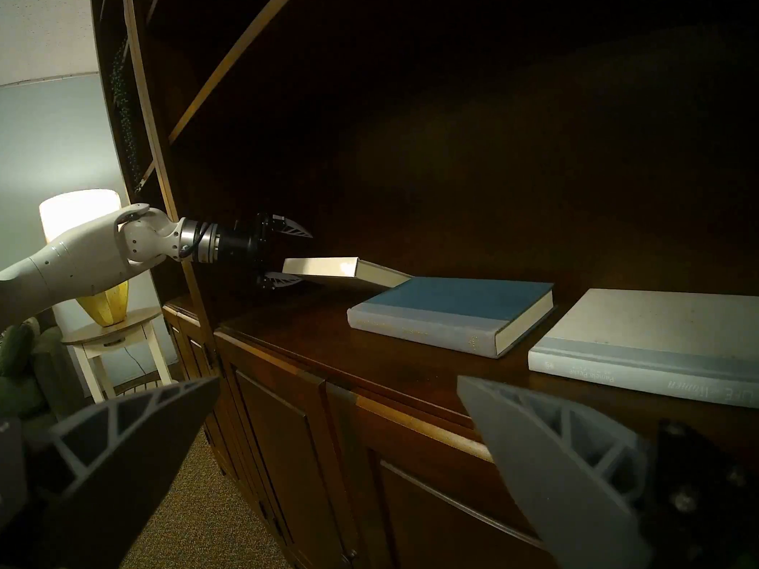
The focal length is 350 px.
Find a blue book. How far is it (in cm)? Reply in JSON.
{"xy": [455, 313], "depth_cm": 41.8}
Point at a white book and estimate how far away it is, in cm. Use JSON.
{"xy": [631, 348], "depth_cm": 26.6}
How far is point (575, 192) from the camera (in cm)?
40.4
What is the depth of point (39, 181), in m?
2.16
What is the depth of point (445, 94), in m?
0.50
